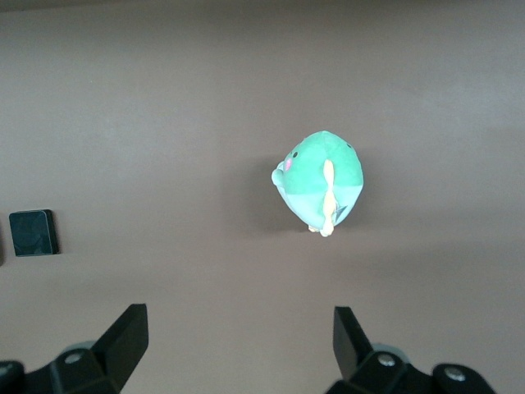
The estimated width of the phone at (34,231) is 7.7 cm.
